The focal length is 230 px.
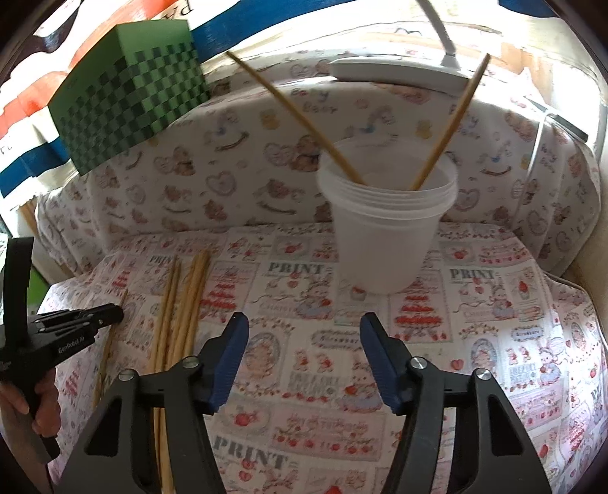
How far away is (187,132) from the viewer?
0.601 feet

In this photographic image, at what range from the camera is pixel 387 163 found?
0.612 ft

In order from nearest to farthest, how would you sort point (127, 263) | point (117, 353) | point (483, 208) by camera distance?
1. point (117, 353)
2. point (483, 208)
3. point (127, 263)

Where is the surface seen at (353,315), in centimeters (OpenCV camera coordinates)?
(3.9, 4.7, 17.9)

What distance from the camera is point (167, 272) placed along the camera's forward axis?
24.4cm

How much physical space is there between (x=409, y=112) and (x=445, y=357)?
0.638 ft

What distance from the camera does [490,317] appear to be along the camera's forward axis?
149mm

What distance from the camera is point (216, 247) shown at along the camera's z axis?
0.26 m

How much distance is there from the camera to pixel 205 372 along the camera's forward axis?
6.8 cm

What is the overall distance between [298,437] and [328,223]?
0.21m

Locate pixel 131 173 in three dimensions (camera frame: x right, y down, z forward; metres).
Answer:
(-0.214, -0.103, 0.218)

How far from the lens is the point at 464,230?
0.715ft

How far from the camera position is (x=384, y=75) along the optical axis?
142 mm

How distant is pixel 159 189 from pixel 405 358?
0.29 m

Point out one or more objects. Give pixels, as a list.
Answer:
- single chopstick (110, 341)

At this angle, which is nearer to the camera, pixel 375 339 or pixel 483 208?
pixel 375 339

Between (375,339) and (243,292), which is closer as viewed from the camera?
(375,339)

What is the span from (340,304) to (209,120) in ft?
0.66
